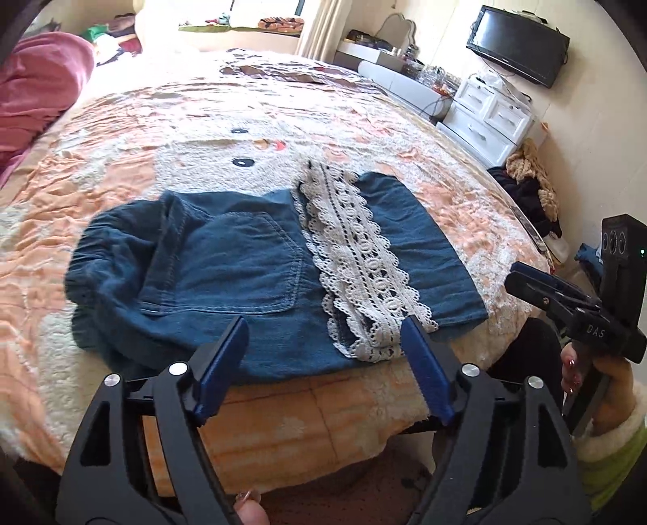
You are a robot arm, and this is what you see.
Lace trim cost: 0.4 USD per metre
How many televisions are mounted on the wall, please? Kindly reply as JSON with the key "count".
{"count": 1}
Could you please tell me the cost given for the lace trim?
0.4 USD per metre
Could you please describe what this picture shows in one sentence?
A folded blue denim garment with a strip of white lace lies on a patterned bed in a bedroom, with black and blue gripper jaws in the foreground.
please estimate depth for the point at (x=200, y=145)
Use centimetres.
roughly 30.8 centimetres
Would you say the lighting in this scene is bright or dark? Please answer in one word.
Bright
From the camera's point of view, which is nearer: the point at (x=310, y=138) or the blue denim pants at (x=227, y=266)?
the blue denim pants at (x=227, y=266)
